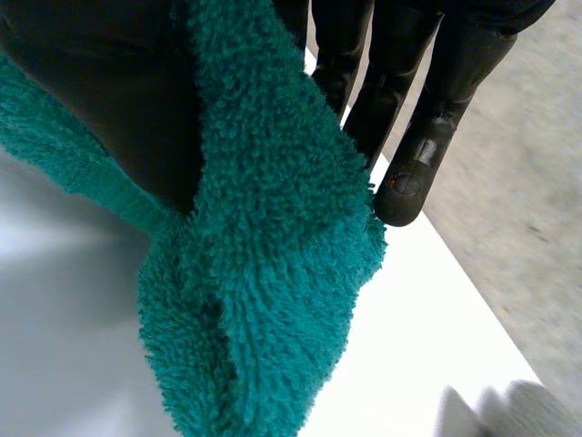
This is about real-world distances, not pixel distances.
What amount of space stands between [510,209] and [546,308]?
14.2 cm

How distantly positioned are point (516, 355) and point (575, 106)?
13.09 inches

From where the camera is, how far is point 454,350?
0.333 m

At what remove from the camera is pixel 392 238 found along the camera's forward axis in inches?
15.08

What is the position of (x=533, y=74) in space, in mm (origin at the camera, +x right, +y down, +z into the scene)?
(317, -183, 458)

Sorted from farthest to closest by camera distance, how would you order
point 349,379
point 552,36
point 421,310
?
point 552,36 → point 421,310 → point 349,379

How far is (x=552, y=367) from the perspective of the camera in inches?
19.29

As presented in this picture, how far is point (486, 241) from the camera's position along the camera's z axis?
0.513 m

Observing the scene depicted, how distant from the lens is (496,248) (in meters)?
0.508

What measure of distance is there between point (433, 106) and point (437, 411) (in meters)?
0.225

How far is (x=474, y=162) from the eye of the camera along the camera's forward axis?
508mm

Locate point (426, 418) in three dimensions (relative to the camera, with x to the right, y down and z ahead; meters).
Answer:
(0.091, 0.133, 0.234)

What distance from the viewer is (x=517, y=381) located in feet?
0.990

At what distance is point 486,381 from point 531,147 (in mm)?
308

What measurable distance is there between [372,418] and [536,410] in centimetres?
14.7

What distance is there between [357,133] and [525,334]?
0.523 m

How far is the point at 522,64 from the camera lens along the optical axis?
46.3 centimetres

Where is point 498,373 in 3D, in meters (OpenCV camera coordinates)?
(0.230, 0.172, 0.387)

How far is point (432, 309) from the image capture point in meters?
0.349

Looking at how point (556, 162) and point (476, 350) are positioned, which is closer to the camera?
point (476, 350)

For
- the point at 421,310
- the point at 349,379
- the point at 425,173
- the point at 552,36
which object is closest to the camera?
the point at 425,173

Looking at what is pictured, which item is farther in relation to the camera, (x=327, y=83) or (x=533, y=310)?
(x=533, y=310)

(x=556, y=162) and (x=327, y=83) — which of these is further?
(x=556, y=162)
